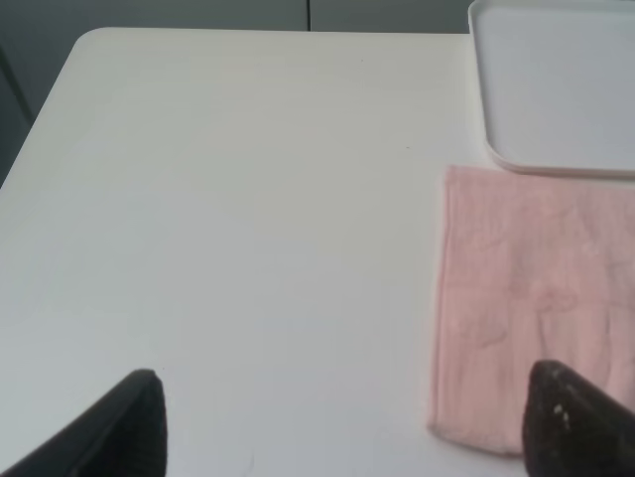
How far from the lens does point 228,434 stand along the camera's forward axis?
38.2 cm

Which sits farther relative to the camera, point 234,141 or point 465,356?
point 234,141

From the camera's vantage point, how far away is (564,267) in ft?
1.503

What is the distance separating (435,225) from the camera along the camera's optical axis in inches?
19.35

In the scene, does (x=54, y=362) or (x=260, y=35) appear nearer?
(x=54, y=362)

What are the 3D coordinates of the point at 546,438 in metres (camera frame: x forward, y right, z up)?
(0.113, 0.041, -0.036)

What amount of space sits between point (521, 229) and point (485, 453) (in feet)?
0.605

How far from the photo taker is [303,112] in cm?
57.3

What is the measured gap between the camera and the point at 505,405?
0.391m

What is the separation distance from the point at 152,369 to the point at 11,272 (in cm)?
14.0

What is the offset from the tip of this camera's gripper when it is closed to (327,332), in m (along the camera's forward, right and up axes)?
(0.304, 0.000, -0.034)

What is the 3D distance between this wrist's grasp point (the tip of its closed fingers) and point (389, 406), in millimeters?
286

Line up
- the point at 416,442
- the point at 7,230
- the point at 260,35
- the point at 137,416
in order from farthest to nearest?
the point at 260,35
the point at 7,230
the point at 416,442
the point at 137,416

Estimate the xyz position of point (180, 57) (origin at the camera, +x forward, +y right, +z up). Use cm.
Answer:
(61.7, -14.6, 18.8)

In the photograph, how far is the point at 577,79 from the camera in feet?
1.997

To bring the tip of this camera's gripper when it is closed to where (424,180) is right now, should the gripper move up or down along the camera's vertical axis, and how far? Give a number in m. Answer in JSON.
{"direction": "up", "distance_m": 0.084}

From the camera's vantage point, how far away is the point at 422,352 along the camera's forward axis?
0.420 meters

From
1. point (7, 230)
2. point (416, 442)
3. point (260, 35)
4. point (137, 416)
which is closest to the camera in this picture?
point (137, 416)

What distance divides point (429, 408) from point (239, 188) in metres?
0.240

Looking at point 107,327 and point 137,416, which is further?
point 107,327

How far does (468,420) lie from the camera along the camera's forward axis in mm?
383

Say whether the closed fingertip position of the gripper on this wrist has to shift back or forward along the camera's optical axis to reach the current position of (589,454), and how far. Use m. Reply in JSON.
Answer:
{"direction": "back", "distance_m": 0.027}

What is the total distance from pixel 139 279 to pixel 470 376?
24.8 centimetres

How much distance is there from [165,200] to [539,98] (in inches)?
14.44

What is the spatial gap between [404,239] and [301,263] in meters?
0.086

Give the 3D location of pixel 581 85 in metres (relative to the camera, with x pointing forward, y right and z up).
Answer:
(0.602, 0.256, 0.154)

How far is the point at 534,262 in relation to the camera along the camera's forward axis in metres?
0.461
